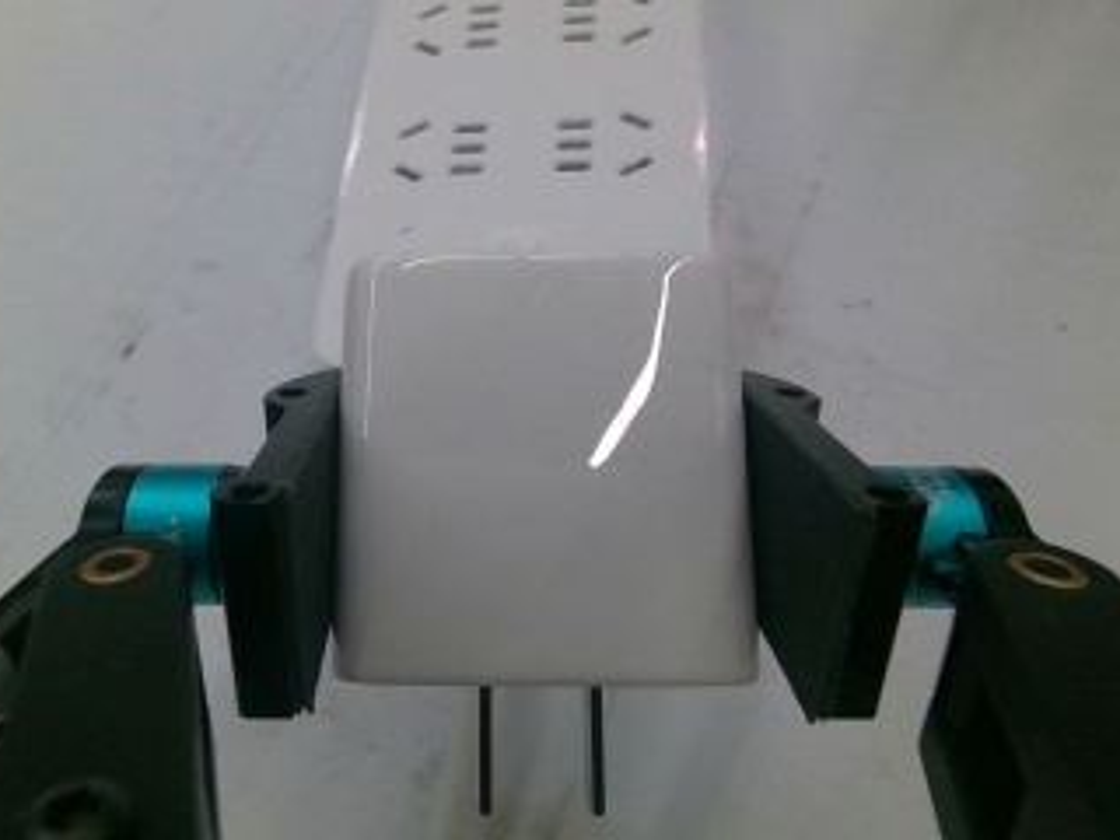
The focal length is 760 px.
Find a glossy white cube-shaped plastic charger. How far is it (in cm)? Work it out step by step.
Position in the image: (544, 568)
Edges: (344, 470), (743, 470)
Span in pixels = 743 - 344 = 399 px
Actual span ≈ 4.1 cm
Depth = focal length * actual span / span in pixels = 760 * 4.1 / 399 = 7.8 cm
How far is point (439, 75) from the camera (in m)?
0.195
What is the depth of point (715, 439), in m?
0.077
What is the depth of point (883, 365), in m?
0.177
